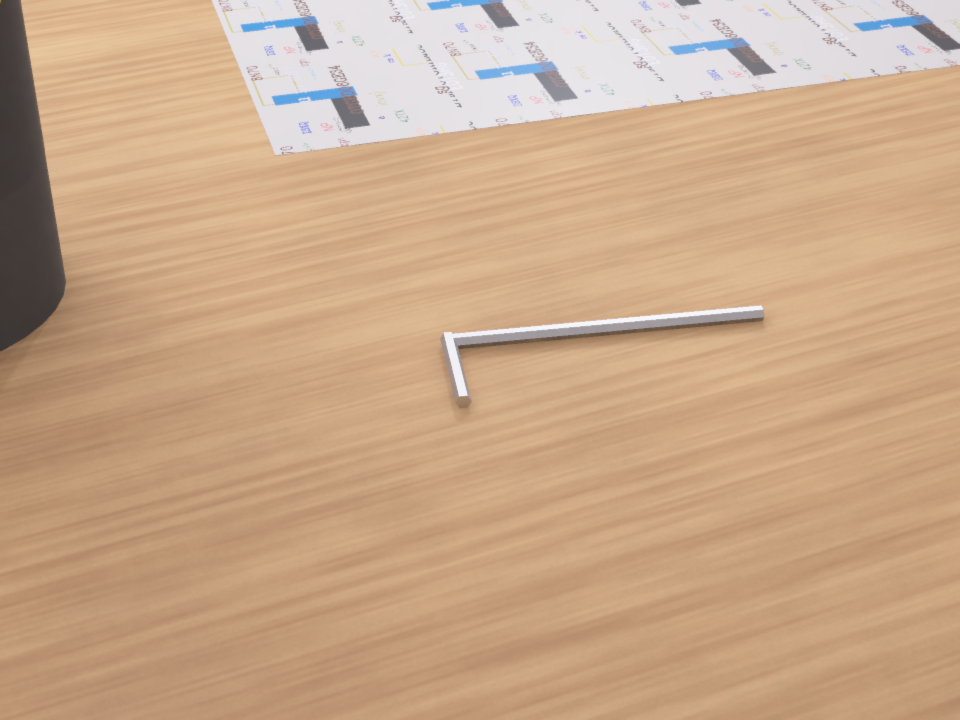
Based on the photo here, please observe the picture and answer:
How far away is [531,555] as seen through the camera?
0.391 metres

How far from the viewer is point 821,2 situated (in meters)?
0.674

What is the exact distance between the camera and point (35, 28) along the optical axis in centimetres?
67.1

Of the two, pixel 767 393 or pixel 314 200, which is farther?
pixel 314 200

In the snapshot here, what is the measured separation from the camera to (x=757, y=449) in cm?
42.3

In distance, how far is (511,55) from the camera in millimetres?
636

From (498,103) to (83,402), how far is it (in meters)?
0.208

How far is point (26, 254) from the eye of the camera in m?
0.469

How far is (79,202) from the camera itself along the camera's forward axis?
1.786 ft

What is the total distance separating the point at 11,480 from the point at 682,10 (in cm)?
34.8

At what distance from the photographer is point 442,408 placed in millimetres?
442

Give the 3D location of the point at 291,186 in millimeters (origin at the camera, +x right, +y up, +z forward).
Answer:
(-57, 53, 550)

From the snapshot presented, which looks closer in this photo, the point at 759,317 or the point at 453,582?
the point at 453,582

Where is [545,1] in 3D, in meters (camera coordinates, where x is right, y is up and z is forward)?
(0.025, 0.135, 0.682)

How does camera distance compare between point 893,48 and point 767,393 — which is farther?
point 893,48

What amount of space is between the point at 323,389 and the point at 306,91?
0.626 ft

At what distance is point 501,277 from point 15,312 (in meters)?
0.130
